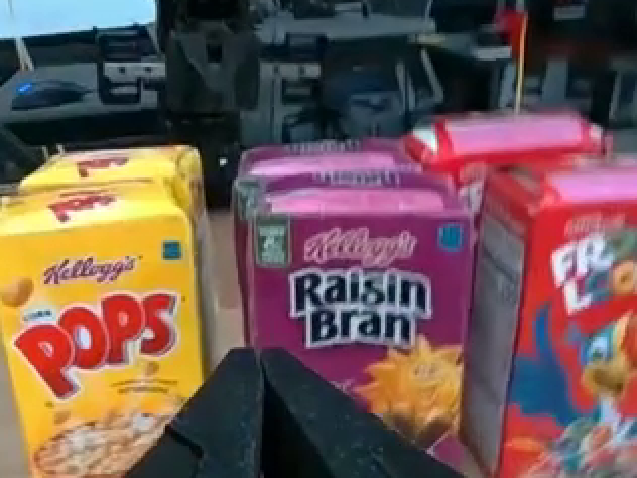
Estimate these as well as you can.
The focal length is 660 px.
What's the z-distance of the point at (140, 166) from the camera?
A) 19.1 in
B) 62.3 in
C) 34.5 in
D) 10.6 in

D) 10.6 in

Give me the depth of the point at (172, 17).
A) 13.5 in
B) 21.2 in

B) 21.2 in

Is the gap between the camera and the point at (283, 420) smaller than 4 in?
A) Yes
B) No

A) Yes

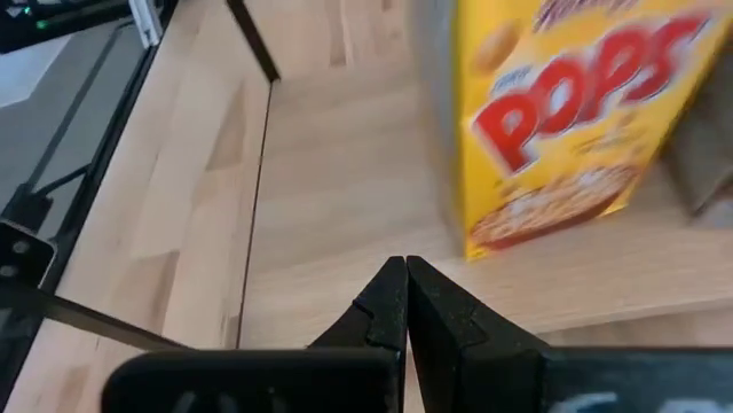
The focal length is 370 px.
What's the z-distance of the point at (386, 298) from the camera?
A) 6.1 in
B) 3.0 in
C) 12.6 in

B) 3.0 in

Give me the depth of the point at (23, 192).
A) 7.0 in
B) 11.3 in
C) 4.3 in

B) 11.3 in

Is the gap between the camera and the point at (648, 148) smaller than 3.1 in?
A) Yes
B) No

B) No

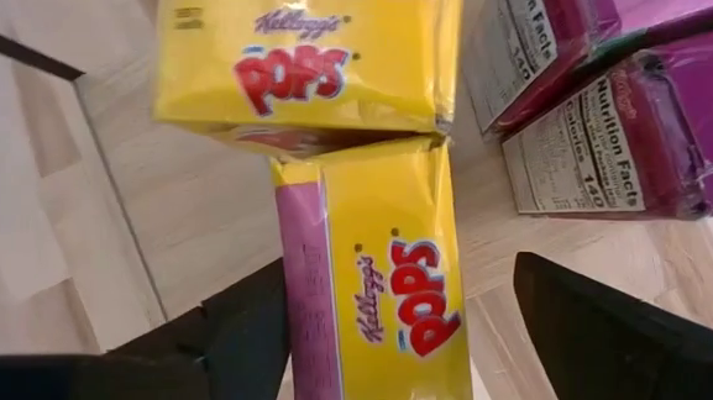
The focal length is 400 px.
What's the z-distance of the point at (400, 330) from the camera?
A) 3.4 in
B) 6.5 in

A) 3.4 in

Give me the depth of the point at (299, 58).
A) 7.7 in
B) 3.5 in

B) 3.5 in

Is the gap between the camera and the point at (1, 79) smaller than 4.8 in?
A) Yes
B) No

B) No

